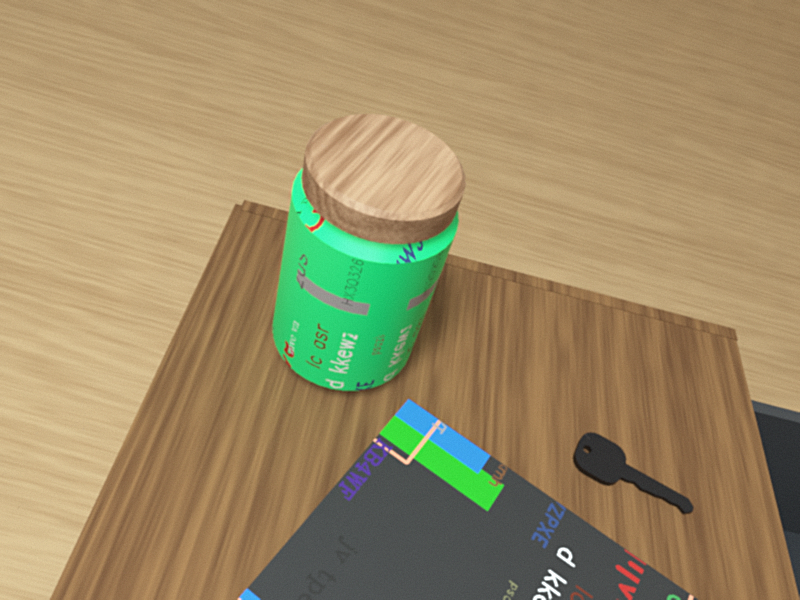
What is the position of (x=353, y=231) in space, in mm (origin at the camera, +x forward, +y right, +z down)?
(246, -16, -23)

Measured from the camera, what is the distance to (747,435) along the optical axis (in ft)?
1.15

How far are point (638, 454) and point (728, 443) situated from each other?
0.05 meters

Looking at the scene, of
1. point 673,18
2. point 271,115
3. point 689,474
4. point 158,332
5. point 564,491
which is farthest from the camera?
point 673,18

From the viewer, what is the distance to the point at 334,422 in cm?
30.4

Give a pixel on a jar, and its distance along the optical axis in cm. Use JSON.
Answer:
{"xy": [364, 248], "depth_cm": 25.1}

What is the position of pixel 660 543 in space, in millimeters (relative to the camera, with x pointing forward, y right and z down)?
(301, 108, 101)

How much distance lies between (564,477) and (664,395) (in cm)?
8.0

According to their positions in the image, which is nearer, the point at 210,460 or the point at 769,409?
the point at 210,460

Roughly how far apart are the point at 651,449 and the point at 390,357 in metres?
0.13

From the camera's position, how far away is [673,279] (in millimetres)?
919

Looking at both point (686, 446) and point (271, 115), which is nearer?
point (686, 446)

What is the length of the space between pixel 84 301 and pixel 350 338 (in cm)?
50.3

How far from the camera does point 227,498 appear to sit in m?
0.27

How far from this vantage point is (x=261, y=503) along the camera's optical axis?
274mm

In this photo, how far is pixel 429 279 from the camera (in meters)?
0.27

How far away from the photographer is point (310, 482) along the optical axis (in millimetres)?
284

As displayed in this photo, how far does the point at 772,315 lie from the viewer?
0.92m
